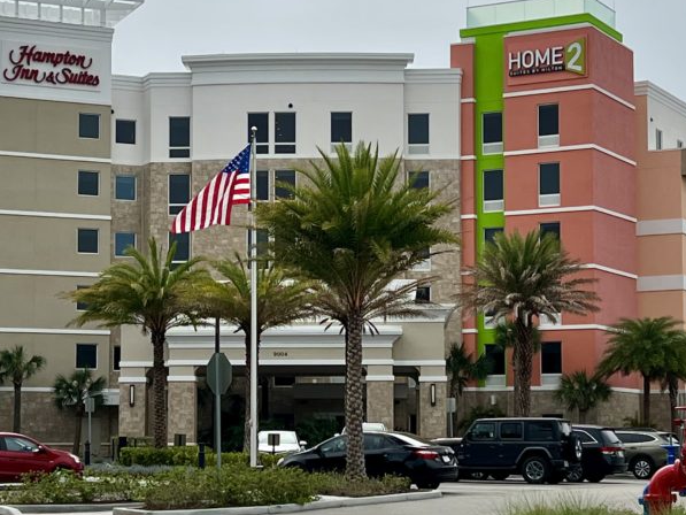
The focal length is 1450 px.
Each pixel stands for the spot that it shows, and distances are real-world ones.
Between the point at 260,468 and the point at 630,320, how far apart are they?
40863mm

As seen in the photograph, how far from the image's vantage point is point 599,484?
38.6 metres

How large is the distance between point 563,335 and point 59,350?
78.0ft

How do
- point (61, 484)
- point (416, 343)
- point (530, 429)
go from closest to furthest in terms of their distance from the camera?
point (61, 484)
point (530, 429)
point (416, 343)

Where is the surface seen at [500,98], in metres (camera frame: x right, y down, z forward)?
(7.42, -7.51, 68.85)

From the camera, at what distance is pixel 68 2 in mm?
71116

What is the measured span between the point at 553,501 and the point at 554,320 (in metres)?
40.2

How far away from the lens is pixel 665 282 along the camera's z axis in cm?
7065

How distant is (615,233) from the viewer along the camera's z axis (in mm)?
68746

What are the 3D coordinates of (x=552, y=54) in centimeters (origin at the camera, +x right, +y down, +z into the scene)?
(969, -940, 6774)

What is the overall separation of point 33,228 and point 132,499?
4272 centimetres

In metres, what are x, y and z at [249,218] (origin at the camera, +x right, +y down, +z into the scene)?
(-4.29, -1.77, 66.90)

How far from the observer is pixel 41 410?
68.1 m

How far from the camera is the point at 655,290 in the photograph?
233 ft

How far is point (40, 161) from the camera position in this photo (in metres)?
69.0

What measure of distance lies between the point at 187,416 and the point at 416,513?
3613 cm

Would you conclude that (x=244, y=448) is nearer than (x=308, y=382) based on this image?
Yes

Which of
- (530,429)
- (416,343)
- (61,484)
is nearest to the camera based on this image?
(61,484)

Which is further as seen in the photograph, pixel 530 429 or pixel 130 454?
pixel 130 454

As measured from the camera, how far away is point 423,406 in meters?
61.8

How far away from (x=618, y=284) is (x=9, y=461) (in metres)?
39.0

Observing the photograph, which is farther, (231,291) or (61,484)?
(231,291)

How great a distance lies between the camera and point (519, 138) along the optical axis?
6828cm
